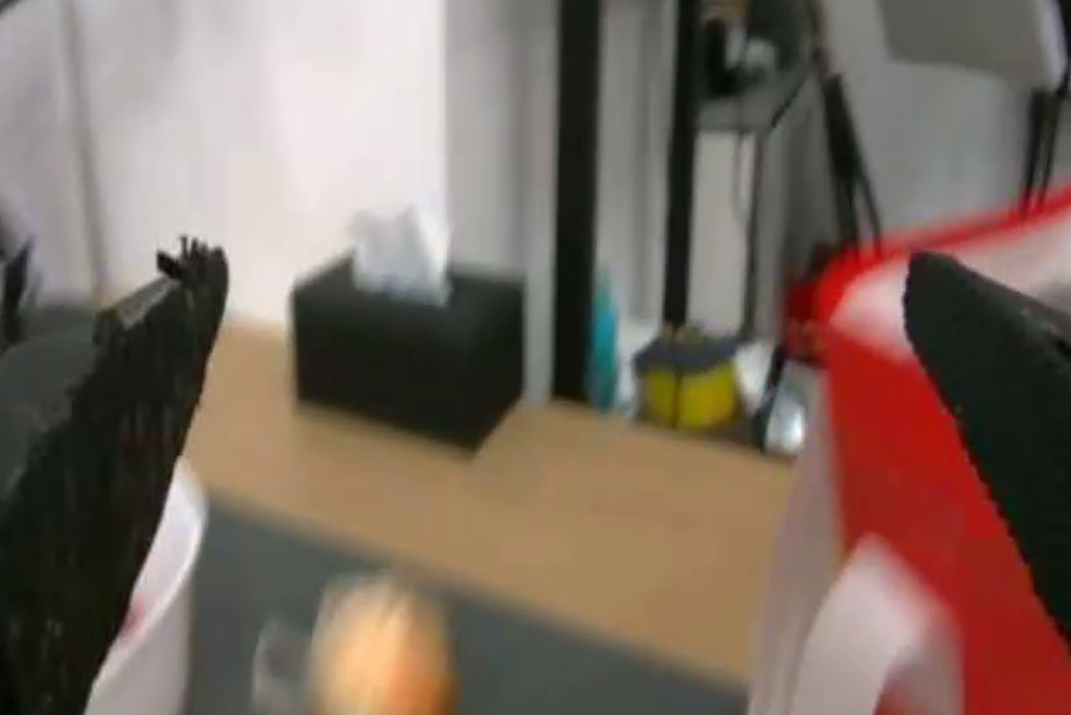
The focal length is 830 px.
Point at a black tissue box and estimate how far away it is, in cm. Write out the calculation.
Pixel: (435, 369)
Edges: (294, 342), (522, 363)
Apparent size = √((522 − 294)² + (363 − 342)²) = 229 px
True size ≈ 22.5 cm
Distance = focal length × true size / apparent size = 830 × 22.5 / 229 = 81.6 cm
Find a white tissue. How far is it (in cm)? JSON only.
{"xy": [401, 249], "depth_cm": 80.2}
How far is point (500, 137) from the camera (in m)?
0.954
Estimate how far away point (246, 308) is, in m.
1.012
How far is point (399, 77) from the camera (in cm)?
85.6
